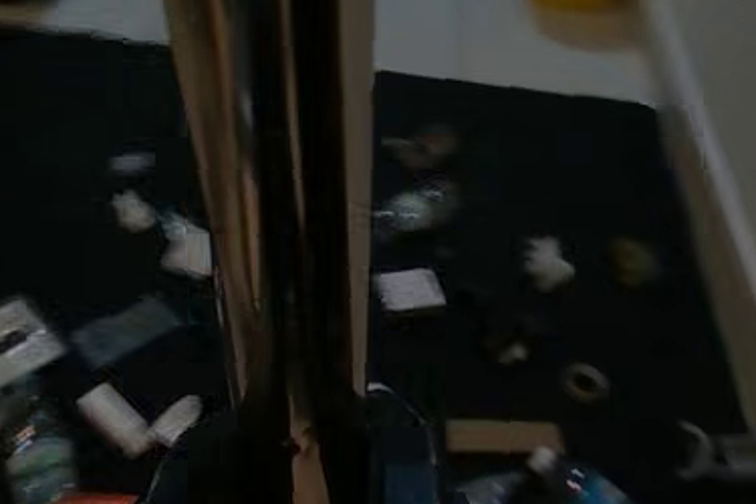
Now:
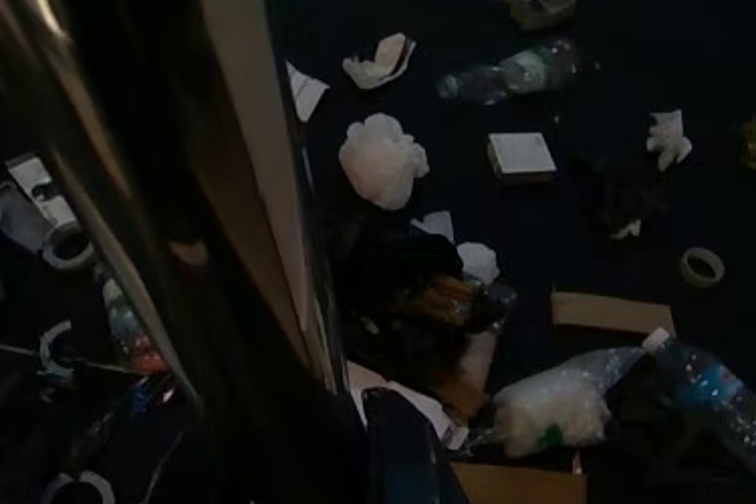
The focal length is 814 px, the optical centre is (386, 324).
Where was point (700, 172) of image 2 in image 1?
[579, 292]
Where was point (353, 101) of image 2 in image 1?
hidden
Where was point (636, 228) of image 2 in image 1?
[520, 353]
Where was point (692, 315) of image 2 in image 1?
[579, 430]
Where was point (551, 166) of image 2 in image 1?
[440, 300]
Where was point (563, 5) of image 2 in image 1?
[447, 145]
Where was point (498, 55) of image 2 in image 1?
[387, 197]
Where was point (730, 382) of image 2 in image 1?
[613, 494]
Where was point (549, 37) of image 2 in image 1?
[433, 177]
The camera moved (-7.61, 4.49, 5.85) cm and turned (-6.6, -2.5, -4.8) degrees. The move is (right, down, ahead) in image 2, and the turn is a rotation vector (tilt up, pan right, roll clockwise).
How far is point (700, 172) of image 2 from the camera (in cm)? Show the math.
Same point in image 1: (579, 292)
Lens distortion: small
Corrected for the turn = (579, 292) rotated by (6.6, 2.5, 4.8) degrees = (625, 215)
Parallax in x = 625 - 700 = -75 px
Pixels from centre = 625 - 386 = 239 px
Depth = (focal length · move right - pixels from centre · move ahead) / parallax = (814 · (-7.61) - 239 · 5.85) / (-75) = (-6194.54 - 1398.15) / (-75) = -7592.69 / (-75) = 101.2 cm
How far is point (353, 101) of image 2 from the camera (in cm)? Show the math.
Same point in image 1: hidden, so can't triangulate
Depth ≈ 97.0 cm
